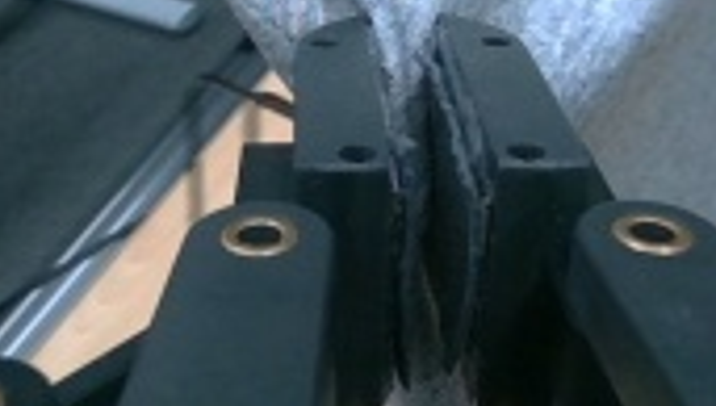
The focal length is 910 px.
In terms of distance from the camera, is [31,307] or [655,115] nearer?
[655,115]

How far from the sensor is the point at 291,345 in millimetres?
64

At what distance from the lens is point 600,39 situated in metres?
0.131

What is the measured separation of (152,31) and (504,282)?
172.6cm

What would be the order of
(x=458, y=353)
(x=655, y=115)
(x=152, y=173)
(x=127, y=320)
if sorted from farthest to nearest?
(x=152, y=173) → (x=127, y=320) → (x=655, y=115) → (x=458, y=353)

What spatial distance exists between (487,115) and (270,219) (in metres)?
0.026

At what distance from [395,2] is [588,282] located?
0.056 m

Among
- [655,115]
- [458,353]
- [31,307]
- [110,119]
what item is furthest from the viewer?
[110,119]

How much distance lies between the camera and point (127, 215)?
1.446 meters

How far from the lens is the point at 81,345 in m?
0.484

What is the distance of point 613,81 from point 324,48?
0.158 feet

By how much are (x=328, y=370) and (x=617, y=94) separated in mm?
86

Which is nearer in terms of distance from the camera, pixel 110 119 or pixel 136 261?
pixel 136 261

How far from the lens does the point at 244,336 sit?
65 millimetres

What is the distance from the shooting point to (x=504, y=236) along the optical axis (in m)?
0.085

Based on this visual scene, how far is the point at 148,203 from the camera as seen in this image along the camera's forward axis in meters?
1.452

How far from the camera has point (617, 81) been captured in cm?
13.4

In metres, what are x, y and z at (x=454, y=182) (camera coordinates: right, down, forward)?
(0.010, -0.002, 0.094)

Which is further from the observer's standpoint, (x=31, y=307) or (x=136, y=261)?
(x=31, y=307)

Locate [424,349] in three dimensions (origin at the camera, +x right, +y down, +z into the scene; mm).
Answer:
(7, 16, 102)

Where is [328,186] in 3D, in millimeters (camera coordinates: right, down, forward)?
(-3, -2, 83)

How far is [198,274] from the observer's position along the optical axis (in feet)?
0.233
